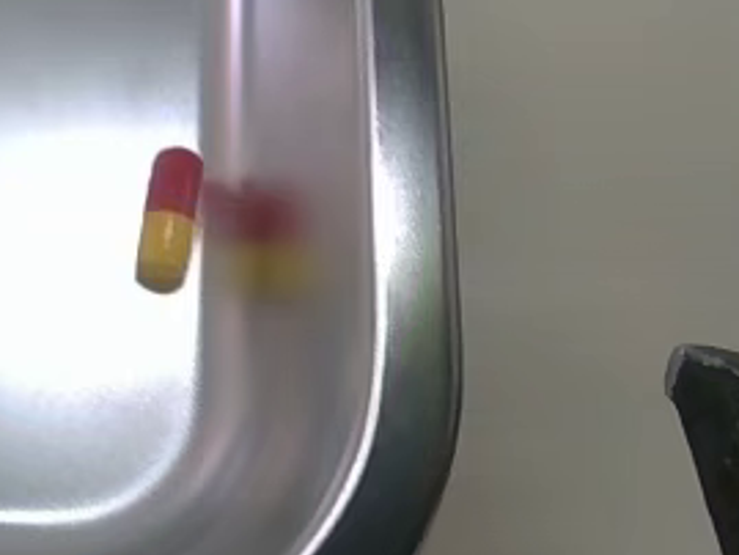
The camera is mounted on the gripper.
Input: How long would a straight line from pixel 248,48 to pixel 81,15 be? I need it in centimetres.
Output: Looks like 2.6 cm.
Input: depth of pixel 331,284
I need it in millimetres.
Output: I'd say 145 mm.
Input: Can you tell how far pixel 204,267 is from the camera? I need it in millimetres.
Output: That's 155 mm.
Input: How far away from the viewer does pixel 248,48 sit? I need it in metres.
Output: Approximately 0.166 m.
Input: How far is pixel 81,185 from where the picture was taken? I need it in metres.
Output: The depth is 0.154 m.
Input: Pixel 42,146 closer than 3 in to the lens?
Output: No
